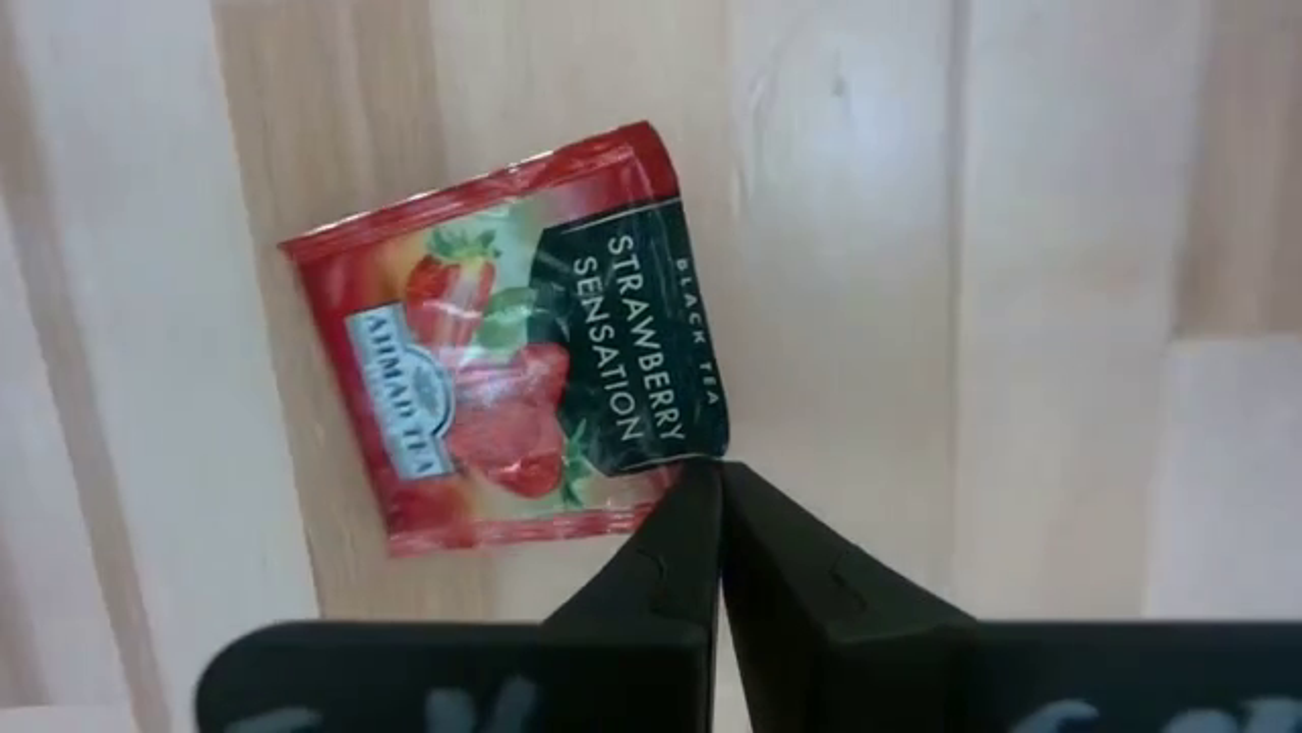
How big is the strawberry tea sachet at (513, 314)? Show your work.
Physical size ≈ 6.4 cm
Edges: (470, 182), (586, 534)
Size in pixels = √((586 − 470)² + (534 − 182)²) = 371 px
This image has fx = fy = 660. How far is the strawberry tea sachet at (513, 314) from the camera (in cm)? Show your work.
Depth = focal length × physical size / size in pixels = 660 × 6.4 / 371 = 11.4 cm
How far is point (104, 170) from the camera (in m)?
0.119
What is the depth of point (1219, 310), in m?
0.129
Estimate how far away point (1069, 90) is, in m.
0.120
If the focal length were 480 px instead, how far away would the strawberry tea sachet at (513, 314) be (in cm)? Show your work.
Depth = focal length × physical size / size in pixels = 480 × 6.4 / 371 = 8.3 cm
